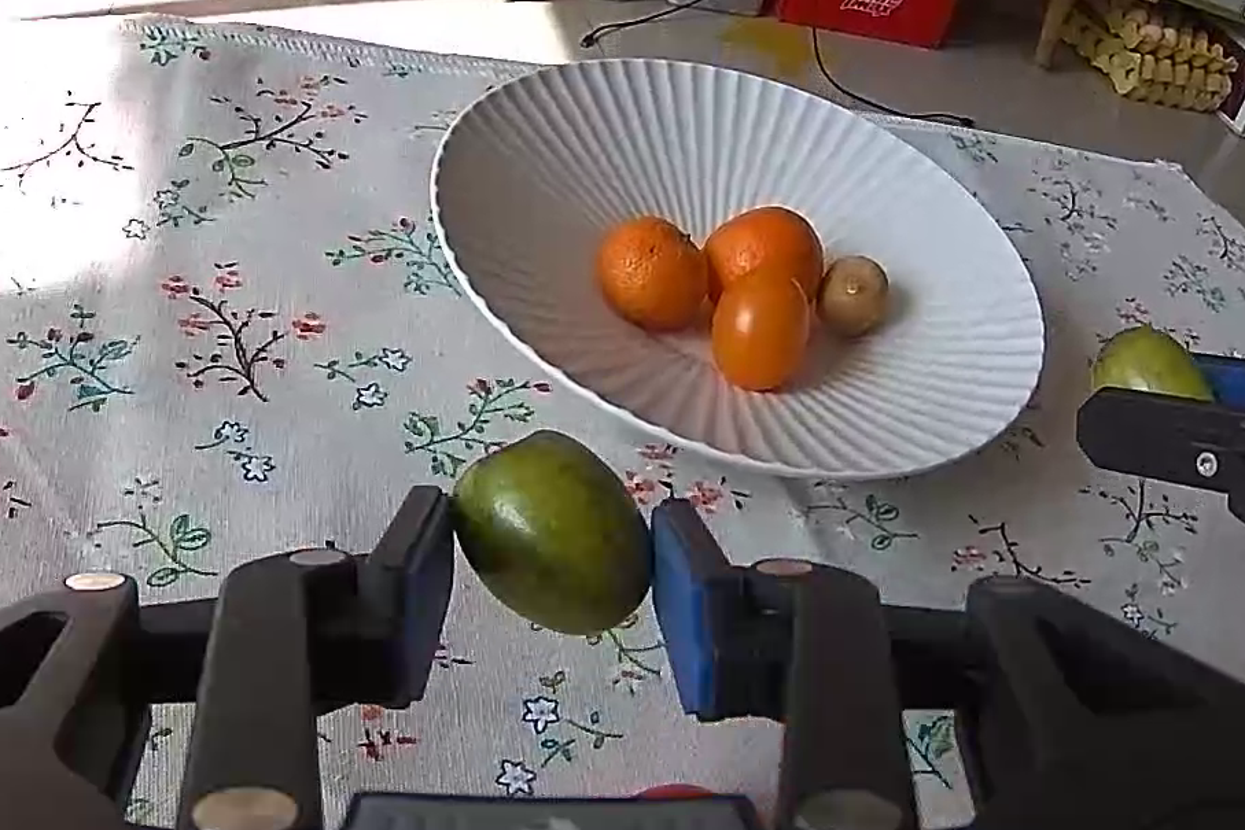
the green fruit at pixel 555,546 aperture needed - 26 mm
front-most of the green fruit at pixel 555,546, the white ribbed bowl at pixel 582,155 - The green fruit
